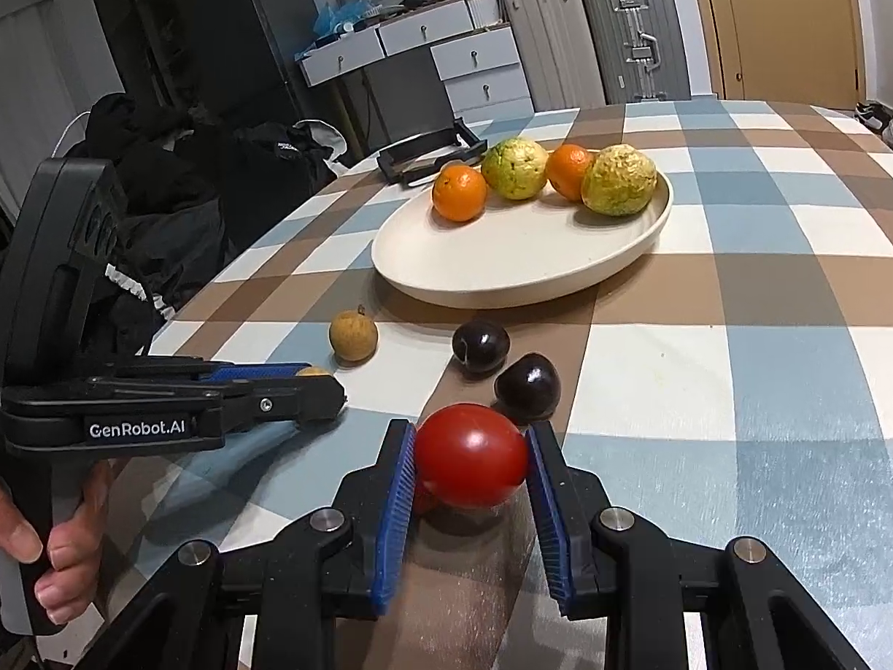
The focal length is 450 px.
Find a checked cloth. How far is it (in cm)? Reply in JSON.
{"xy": [813, 333], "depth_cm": 16.8}
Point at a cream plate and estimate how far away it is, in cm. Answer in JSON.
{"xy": [507, 268], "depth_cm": 28.1}
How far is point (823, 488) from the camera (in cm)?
11.5
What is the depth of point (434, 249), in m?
0.328
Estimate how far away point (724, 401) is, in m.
0.162
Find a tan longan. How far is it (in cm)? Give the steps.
Position in the image: (354, 335)
Edges: (342, 312), (366, 359)
Apparent size = sqrt((366 - 342)^2 + (359 - 312)^2) = 53 px
Real size ≈ 3.0 cm
Distance = focal length * real size / apparent size = 450 * 3.0 / 53 = 25.5 cm
